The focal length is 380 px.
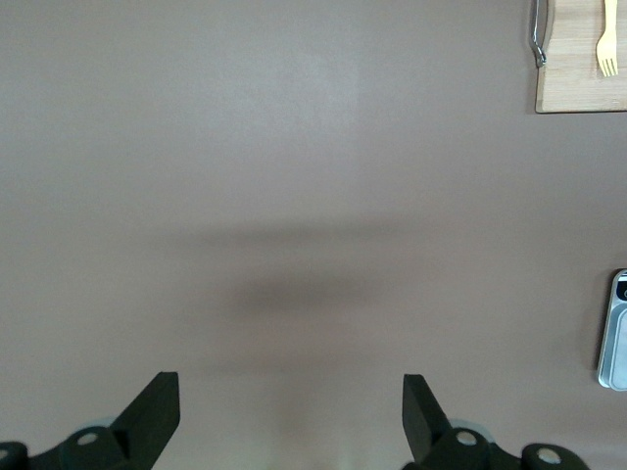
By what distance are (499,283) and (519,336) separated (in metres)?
0.103

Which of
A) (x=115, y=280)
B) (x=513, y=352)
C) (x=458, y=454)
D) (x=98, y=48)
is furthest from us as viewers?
(x=513, y=352)

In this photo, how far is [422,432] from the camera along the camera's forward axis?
12.2 cm

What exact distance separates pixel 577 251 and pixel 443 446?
605 mm

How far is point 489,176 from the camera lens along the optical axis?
0.546 m

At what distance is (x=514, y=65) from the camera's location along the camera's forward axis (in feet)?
1.671

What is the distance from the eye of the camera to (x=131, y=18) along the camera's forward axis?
18.63 inches

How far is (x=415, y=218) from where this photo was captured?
55.7 cm

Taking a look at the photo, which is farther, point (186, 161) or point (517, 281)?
point (517, 281)

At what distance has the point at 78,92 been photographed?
1.614 feet

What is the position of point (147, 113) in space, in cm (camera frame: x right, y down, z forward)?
(-22.5, -16.8, 50.3)

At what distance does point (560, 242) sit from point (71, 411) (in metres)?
0.820

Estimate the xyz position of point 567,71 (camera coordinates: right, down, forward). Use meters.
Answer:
(0.341, -0.228, 0.511)

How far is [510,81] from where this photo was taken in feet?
1.689

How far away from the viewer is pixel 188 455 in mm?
642

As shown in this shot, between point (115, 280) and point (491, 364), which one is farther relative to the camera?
point (491, 364)

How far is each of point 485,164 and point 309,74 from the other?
278 millimetres
